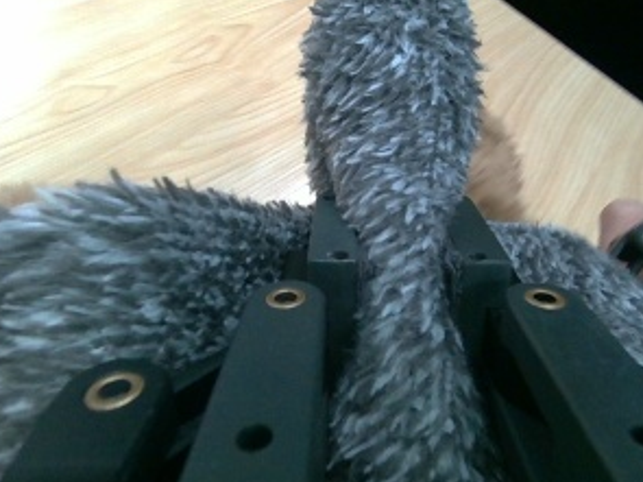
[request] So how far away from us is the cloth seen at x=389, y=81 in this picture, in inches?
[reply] 3.7 in
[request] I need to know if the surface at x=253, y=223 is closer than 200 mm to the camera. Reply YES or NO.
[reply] YES
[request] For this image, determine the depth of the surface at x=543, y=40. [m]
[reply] 0.386 m
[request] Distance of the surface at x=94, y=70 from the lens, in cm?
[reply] 25.8 cm
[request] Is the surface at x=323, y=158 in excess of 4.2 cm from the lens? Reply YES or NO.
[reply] YES
